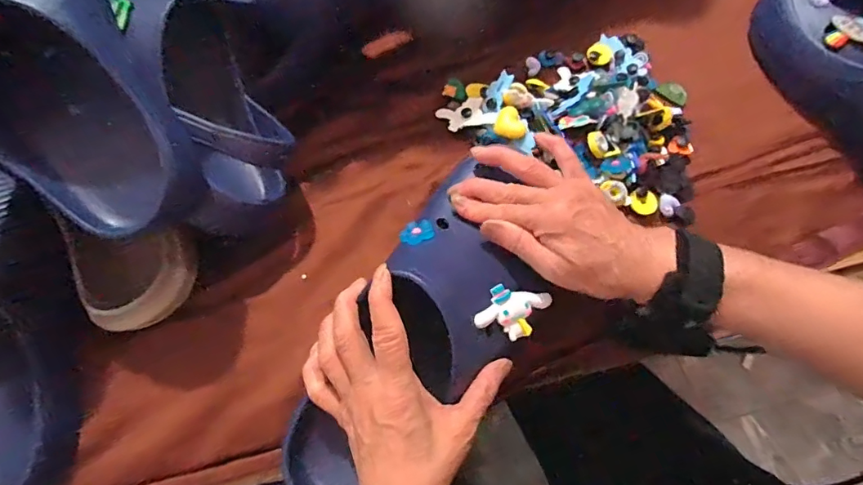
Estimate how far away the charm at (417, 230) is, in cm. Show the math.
Edges: (399, 238), (433, 226)
Physical size ≈ 2.6 cm
Apparent size = sqrt((433 - 399)^2 + (238 - 226)^2) = 36 px
Focal length ≈ 490 px
Depth = focal length * physical size / apparent size = 490 * 2.6 / 36 = 35.4 cm
